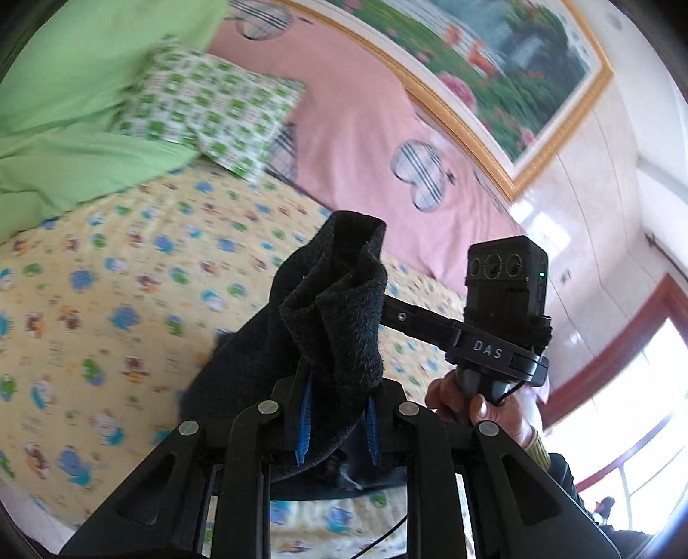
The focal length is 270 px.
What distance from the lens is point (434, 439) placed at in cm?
6.1

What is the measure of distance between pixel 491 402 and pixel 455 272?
84.7 cm

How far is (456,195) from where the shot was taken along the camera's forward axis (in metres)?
0.767

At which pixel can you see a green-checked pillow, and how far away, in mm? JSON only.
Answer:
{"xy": [207, 111], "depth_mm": 386}

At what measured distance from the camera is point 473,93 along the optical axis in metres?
0.690

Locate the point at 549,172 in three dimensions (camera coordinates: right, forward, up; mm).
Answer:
(963, 848, 534)

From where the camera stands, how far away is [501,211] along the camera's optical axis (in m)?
0.913

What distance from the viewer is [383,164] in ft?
2.067

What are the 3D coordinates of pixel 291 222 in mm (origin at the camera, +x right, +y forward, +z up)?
(-107, 578, 149)

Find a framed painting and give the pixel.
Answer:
(494,64)

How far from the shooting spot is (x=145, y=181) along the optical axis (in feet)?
1.177

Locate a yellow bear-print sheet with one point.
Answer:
[107, 301]

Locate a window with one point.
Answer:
(636, 409)

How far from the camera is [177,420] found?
0.205m

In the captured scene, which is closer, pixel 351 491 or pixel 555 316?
pixel 351 491

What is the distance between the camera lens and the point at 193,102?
36.2 cm

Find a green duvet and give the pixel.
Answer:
[65,150]

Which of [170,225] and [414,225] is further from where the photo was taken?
[414,225]

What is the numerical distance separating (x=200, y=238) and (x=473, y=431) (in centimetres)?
43.2

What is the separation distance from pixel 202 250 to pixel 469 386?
1.281 ft

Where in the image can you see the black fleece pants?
[335, 309]

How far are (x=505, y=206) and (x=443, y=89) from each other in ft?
1.892

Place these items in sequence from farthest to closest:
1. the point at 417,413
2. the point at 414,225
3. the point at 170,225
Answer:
the point at 414,225, the point at 170,225, the point at 417,413
